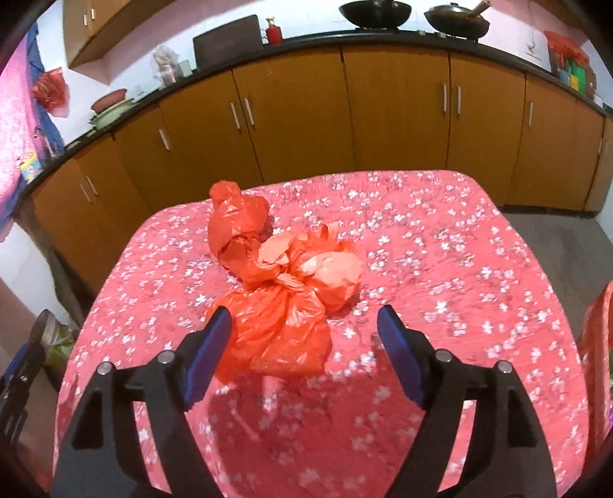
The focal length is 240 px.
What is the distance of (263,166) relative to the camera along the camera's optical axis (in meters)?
0.89

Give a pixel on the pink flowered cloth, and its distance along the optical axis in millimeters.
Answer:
(460, 268), 174 millimeters

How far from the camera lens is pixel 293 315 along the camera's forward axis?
0.13m

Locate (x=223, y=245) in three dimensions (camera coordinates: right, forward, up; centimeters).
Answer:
(-7.1, 19.5, 0.4)

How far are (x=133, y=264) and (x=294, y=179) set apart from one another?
0.74 m

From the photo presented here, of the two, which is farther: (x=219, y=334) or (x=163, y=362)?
(x=219, y=334)

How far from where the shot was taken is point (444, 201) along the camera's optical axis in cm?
24.0

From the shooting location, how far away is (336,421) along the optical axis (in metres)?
0.11

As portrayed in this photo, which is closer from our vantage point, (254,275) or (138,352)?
(254,275)

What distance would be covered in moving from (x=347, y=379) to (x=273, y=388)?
0.05m

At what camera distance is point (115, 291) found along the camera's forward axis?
0.772 feet

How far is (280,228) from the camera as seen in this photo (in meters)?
0.26

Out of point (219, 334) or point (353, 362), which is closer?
point (219, 334)

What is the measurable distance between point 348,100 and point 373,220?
644 millimetres

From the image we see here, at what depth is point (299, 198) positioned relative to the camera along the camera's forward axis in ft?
0.95

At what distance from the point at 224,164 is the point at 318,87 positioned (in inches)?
19.32

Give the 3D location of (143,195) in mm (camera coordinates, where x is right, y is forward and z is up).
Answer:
(-900, 1059, 301)

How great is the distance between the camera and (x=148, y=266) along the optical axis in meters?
0.26
